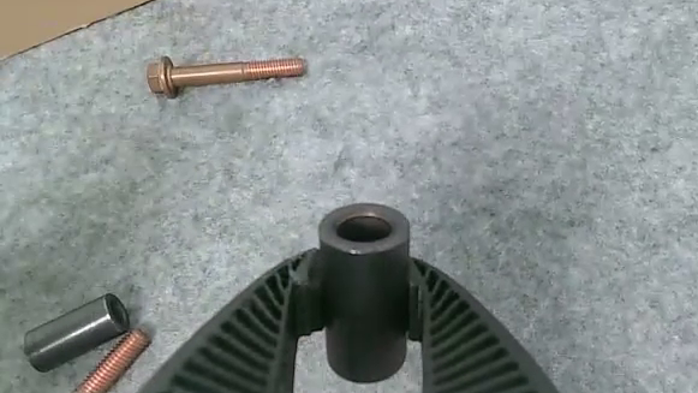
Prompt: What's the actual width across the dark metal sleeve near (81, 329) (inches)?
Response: 0.7 inches

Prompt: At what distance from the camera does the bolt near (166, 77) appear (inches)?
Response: 10.5 inches

